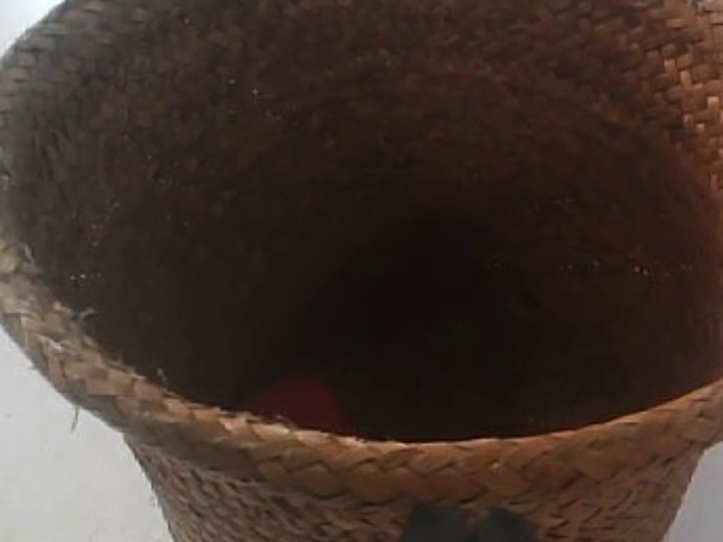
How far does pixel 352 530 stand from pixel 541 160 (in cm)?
23.1

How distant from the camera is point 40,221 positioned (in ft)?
1.034

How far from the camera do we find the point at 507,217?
19.01 inches

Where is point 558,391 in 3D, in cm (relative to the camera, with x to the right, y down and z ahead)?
(9.7, 6.0, 50.4)

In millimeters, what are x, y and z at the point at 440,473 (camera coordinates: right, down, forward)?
(17, 44, 222)

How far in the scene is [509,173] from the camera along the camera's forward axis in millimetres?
465

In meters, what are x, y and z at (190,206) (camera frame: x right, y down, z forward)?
(-0.065, -0.024, 0.410)

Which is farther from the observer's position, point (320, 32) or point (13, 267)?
point (320, 32)

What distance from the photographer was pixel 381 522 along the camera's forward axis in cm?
26.2

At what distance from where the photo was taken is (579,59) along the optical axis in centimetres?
41.4

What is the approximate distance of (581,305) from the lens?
1.576ft

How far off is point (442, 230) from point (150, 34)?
0.183 meters

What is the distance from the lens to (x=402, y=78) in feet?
1.448

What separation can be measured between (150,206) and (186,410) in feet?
0.537

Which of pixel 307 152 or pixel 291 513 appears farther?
pixel 307 152

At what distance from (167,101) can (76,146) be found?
48 mm

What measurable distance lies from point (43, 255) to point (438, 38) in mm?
194

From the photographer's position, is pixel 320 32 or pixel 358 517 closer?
pixel 358 517

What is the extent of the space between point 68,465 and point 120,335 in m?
0.161

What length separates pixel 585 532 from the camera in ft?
0.904

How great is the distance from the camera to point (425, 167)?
1.552 ft
